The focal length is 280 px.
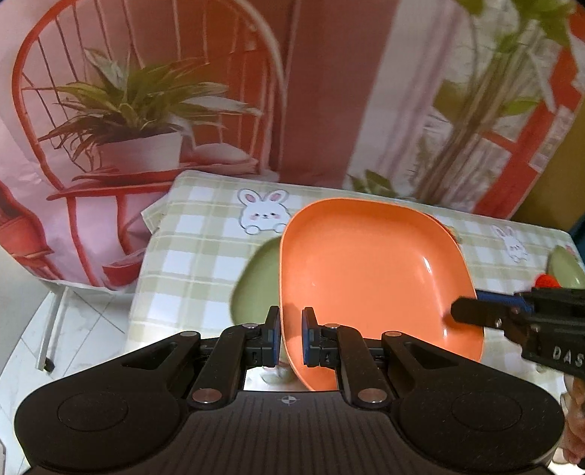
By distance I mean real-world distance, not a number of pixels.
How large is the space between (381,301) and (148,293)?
0.263 meters

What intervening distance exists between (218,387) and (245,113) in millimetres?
368

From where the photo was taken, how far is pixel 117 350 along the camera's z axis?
0.706 m

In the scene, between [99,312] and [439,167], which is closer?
[439,167]

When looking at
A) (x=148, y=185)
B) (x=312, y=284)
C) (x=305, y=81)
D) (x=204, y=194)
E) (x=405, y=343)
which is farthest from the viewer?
(x=148, y=185)

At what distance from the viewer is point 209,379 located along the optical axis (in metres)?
0.064

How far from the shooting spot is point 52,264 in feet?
1.685

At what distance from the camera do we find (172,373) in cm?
6.5

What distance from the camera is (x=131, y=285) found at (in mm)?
552

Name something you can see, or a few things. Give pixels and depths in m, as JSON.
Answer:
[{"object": "green plate", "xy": [254, 281], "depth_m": 0.306}, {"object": "orange plate", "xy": [365, 270], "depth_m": 0.201}]

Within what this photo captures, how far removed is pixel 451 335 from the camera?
178 millimetres

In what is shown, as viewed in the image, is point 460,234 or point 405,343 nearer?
point 405,343

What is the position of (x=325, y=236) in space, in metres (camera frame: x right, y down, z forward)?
(0.024, -0.001, 0.206)

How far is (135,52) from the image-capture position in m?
0.242

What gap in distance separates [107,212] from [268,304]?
0.402 m

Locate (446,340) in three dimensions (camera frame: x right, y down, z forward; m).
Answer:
(0.115, 0.076, 0.178)

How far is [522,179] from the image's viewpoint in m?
0.415

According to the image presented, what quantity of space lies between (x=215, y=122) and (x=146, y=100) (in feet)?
0.350
